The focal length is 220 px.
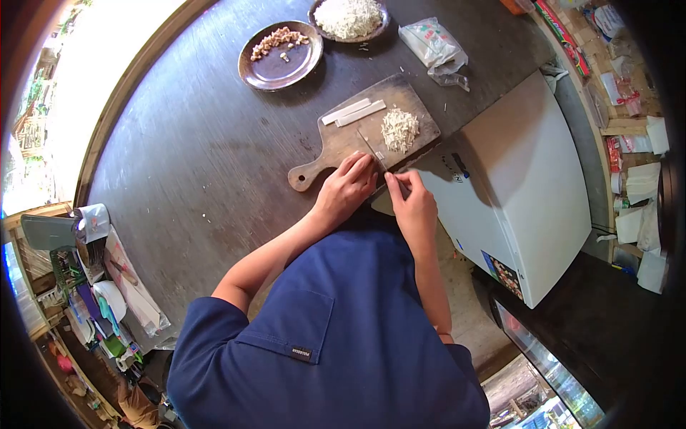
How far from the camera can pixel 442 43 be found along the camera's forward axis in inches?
12.90

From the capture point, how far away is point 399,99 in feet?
1.323

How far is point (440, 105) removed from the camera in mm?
416

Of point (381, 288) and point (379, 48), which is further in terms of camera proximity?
point (379, 48)

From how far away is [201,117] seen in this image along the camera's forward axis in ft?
1.417

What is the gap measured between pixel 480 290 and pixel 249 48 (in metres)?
1.863

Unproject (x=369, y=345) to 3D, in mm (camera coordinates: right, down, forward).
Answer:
(32, 152, 205)

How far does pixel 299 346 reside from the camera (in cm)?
19.2

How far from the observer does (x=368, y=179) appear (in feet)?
1.360

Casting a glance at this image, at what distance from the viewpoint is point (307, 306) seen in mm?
250

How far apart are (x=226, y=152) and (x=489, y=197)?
2.459 ft

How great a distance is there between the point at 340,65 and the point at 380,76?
9.0 cm

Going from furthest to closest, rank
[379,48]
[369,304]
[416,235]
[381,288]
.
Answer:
1. [379,48]
2. [416,235]
3. [381,288]
4. [369,304]

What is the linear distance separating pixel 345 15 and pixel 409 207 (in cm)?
43.7

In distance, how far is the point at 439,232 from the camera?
4.533ft

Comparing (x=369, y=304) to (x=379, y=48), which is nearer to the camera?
(x=369, y=304)

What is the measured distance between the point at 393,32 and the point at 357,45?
0.099 m

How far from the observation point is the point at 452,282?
1.464 m

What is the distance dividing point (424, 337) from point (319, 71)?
519 mm

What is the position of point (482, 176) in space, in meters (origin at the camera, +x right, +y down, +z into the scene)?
(0.427, -0.090, 0.557)

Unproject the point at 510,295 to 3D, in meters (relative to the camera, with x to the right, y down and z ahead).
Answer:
(0.915, 0.481, 0.846)

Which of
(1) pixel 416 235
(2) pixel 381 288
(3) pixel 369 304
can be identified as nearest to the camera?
(3) pixel 369 304
